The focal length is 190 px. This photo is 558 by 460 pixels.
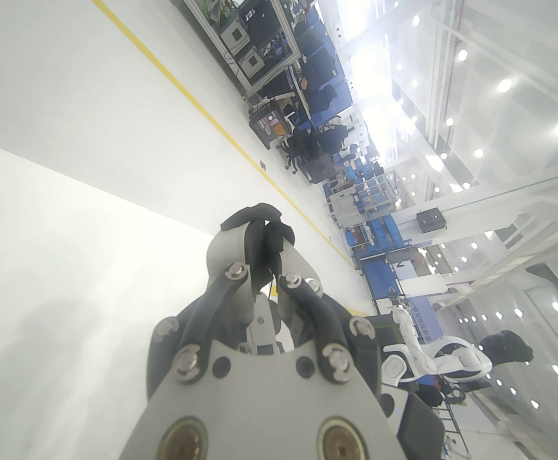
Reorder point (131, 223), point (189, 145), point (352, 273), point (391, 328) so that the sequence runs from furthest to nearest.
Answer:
point (352, 273)
point (391, 328)
point (189, 145)
point (131, 223)

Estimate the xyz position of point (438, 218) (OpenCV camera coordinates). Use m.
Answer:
(5.276, -0.329, 6.039)

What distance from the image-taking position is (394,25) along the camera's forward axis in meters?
6.702

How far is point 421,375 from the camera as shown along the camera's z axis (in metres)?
1.486

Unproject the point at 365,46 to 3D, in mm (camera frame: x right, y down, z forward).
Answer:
(3632, -6798, 7272)

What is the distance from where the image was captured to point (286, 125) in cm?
283.3

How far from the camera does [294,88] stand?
105.34 inches

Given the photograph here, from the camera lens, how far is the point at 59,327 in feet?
0.660

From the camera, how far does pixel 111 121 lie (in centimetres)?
104.0

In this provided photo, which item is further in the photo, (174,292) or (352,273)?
(352,273)

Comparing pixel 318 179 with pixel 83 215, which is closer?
pixel 83 215

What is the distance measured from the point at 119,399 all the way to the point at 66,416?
4.4 cm

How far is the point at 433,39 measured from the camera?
239.98 inches

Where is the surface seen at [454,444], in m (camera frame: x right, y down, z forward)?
(4.430, 5.129, 4.616)

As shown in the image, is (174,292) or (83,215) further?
(174,292)

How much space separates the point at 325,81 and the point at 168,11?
5.960 ft

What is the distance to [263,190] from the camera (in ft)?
7.891

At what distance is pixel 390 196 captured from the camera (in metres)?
5.631

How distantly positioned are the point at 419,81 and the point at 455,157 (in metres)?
3.055

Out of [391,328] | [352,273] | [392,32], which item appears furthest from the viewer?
[392,32]

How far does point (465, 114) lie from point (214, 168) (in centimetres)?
888.3

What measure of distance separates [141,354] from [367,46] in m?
10.573

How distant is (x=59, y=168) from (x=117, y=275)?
89.0 centimetres
